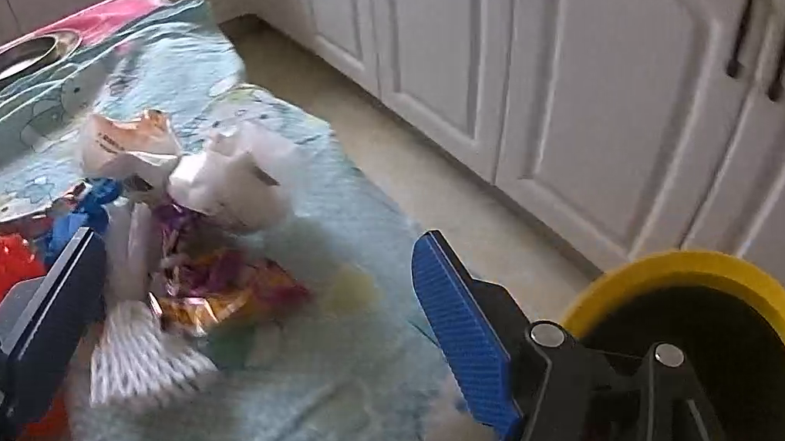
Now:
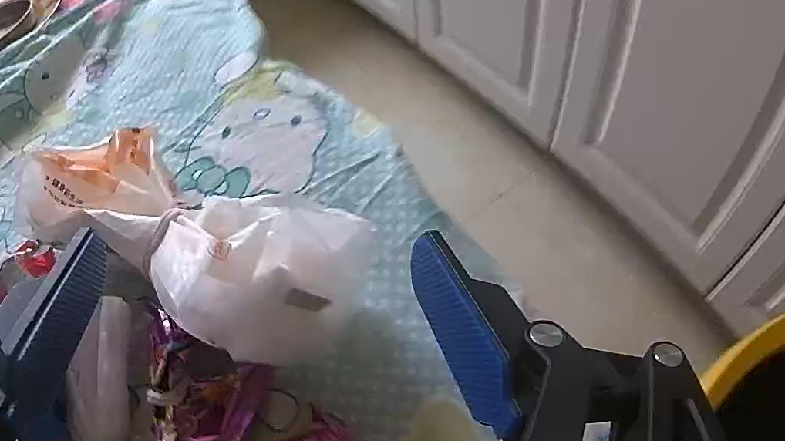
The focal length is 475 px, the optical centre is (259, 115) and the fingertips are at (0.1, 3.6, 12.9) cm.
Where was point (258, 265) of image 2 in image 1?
[236, 149]
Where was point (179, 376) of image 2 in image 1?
[184, 247]
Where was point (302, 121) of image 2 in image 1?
[268, 117]
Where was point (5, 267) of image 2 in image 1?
[55, 204]
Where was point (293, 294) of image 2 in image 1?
[256, 169]
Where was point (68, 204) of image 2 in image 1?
[112, 151]
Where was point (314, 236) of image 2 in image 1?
[268, 142]
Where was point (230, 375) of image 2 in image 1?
[216, 250]
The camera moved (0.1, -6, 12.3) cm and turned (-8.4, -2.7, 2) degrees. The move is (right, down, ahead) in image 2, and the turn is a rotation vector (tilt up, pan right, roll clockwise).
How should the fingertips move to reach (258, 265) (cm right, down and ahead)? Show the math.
In image 1: (236, 149)
Lens distortion: small
Without the rotation = (236, 149) rotated by (8.4, 2.7, -2) degrees = (258, 80)
Parallax in y = 80 - 265 = -185 px
Pixels from centre = 80 - 115 = -35 px
Depth = (focal length * move down - pixels from centre * move ahead) / parallax = (475 * (-6) - (-35) * 12.3) / (-185) = (-2850 - (-430.5)) / (-185) = -2419.5 / (-185) = 13.1 cm
Right of the camera ~ 0.0 cm
Down from the camera ~ 4.3 cm
Offset = (right, down, depth) - fingertips = (0.0, 4.3, 13.1) - (0.1, 3.6, 12.9) = (-0.1, 0.7, 0.2) cm
If I closed now, would that point be between the fingertips? yes
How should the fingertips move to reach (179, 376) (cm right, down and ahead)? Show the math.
In image 1: (184, 247)
Lens distortion: too large to triangulate
Depth by eye ~ 15.7 cm
Right of the camera ~ -3.0 cm
Down from the camera ~ 9.8 cm
Offset = (right, down, depth) - fingertips = (-3.0, 9.8, 15.7) - (0.1, 3.6, 12.9) = (-3.1, 6.2, 2.8) cm
If I closed now, would that point be between the fingertips? no
